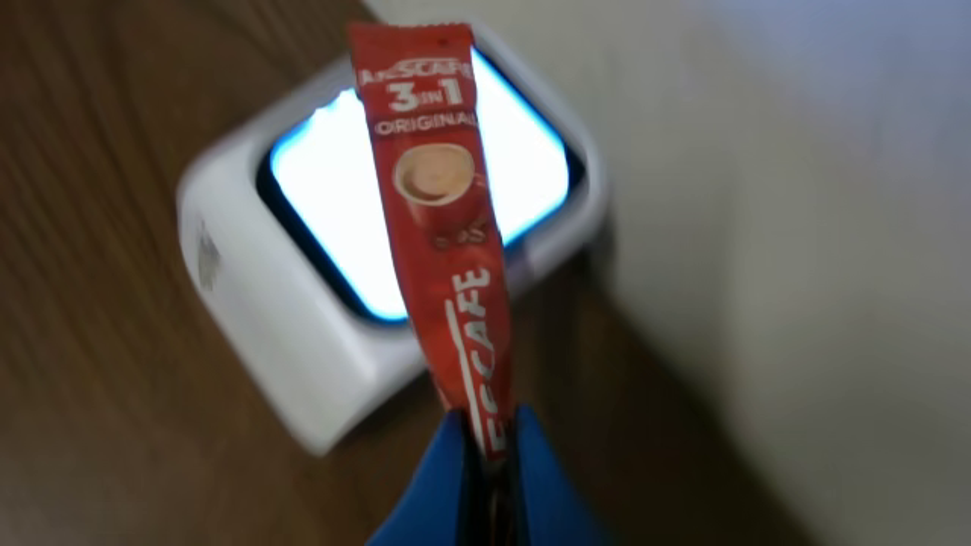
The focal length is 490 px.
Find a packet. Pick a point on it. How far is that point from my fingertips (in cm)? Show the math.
Where the fingertips would meet: at (479, 451), depth ≈ 9.5 cm
Packet: at (413, 59), depth ≈ 11.9 cm
Forward = object depth - fingertip depth = 11.9 - 9.5 = 2.4 cm
Right of the fingertips ≈ -1.6 cm
Down from the fingertips ≈ -8.6 cm
Total distance = sqrt(forward^2 + right^2 + down^2) = sqrt(2.4^2 + (-1.6)^2 + (-8.6)^2) = 9.1 cm
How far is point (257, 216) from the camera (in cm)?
13.7
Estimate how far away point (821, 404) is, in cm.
18.6
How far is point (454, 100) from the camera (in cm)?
11.4
